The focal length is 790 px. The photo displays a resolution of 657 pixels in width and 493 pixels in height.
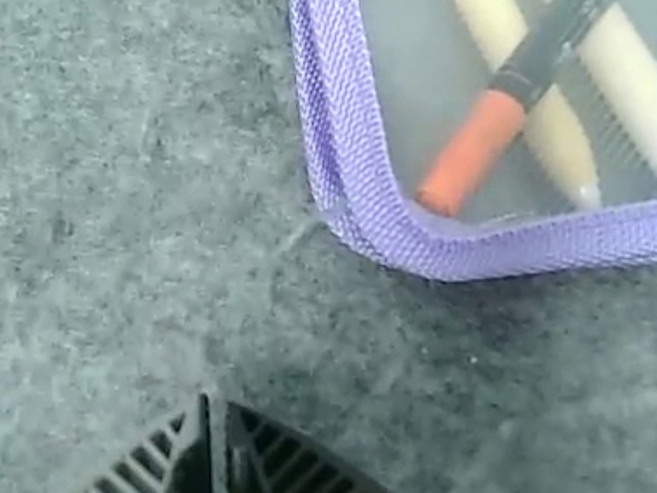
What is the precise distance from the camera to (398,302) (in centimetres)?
16.2

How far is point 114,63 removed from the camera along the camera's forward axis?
17.3 centimetres

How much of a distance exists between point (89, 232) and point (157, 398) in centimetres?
3.7

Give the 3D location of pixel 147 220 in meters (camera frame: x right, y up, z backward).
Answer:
(-0.038, 0.005, -0.162)

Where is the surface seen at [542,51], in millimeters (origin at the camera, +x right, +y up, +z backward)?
(47, 43, -183)

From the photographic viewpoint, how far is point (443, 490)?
15.1 centimetres

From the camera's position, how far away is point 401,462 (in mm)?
151

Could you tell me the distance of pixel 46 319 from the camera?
15.3 cm

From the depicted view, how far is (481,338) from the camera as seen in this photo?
0.530 ft

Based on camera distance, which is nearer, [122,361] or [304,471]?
[304,471]

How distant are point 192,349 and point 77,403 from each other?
2.4cm

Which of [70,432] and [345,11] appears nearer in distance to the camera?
[70,432]

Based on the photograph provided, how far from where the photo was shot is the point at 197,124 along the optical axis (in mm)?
171

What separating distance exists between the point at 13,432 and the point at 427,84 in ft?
0.375

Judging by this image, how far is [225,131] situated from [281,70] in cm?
1.9

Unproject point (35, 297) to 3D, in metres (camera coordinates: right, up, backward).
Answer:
(-0.059, -0.010, -0.154)

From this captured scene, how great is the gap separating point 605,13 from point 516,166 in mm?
44

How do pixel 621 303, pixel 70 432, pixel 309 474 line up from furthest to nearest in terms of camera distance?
pixel 621 303 > pixel 70 432 > pixel 309 474

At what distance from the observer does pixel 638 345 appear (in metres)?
0.165

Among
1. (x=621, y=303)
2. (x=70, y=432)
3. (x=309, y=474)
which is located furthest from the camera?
(x=621, y=303)

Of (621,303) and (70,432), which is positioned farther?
(621,303)

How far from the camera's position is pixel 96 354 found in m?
0.152

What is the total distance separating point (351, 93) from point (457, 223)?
34 mm
